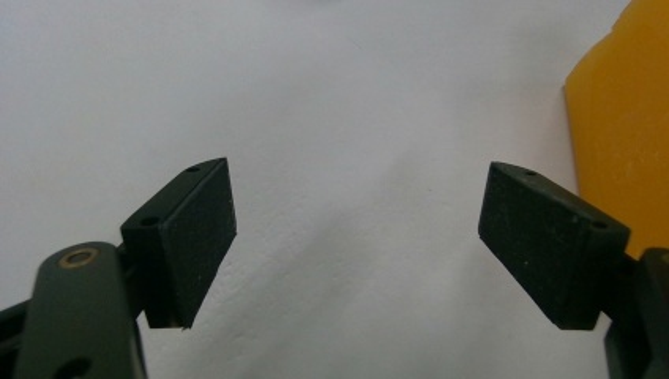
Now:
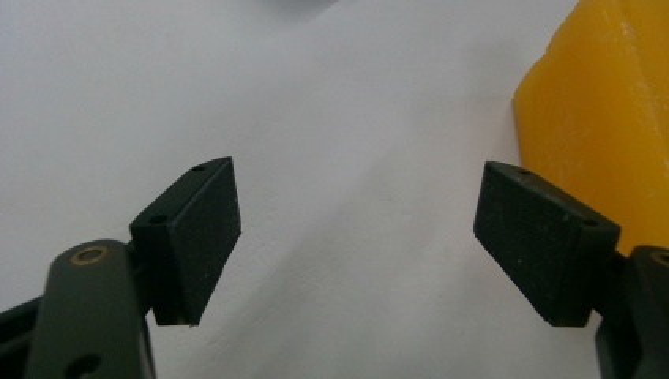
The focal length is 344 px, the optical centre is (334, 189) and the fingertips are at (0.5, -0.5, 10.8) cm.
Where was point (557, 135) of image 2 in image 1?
[624, 122]
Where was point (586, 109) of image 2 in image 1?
[668, 91]
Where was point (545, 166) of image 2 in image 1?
[607, 158]
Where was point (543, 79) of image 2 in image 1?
[607, 61]
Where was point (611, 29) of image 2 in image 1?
out of view
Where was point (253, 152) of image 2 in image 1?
[270, 144]
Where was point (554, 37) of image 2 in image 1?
[624, 13]
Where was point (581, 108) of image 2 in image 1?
[661, 89]
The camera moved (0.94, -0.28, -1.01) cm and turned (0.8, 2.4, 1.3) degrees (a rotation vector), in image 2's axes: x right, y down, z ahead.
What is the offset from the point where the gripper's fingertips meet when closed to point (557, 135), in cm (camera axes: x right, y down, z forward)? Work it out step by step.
Same point in image 1: (624, 122)
Lens distortion: small
Corrected for the turn = (624, 122) rotated by (-0.8, -2.4, -1.3) degrees = (598, 123)
Parallax in x = 598 - 557 = 41 px
Pixels from centre = 598 - 334 = 264 px
Depth = (focal length * move right - pixels from centre * move ahead) / parallax = (344 * 0.94 - 264 * (-1.01)) / 41 = (323.36 - (-266.64)) / 41 = 590 / 41 = 14.4 cm
Right of the camera = (x - centre x) * depth / focal length = (557 - 334) * 14.4 / 344 = 9.3 cm
Down from the camera = (y - centre y) * depth / focal length = (135 - 189) * 14.4 / 344 = -2.3 cm
From the fingertips = (right, down, depth) - fingertips = (9.3, -2.3, 14.4) - (0.5, -0.5, 10.8) = (8.8, -1.8, 3.6) cm
Between the fingers? no
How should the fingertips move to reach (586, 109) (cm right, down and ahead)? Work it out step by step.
Same point in image 1: (668, 91)
Lens distortion: small
Corrected for the turn = (668, 91) rotated by (-0.8, -2.4, -1.3) degrees = (638, 93)
Parallax in x = 638 - 586 = 52 px
Pixels from centre = 638 - 334 = 304 px
Depth = (focal length * move right - pixels from centre * move ahead) / parallax = (344 * 0.94 - 304 * (-1.01)) / 52 = (323.36 - (-307.04)) / 52 = 630.4 / 52 = 12.1 cm
Right of the camera: about 9.0 cm
Down from the camera: about -2.9 cm
From the fingertips = (right, down, depth) - fingertips = (9.0, -2.9, 12.1) - (0.5, -0.5, 10.8) = (8.5, -2.4, 1.3) cm
Between the fingers? no
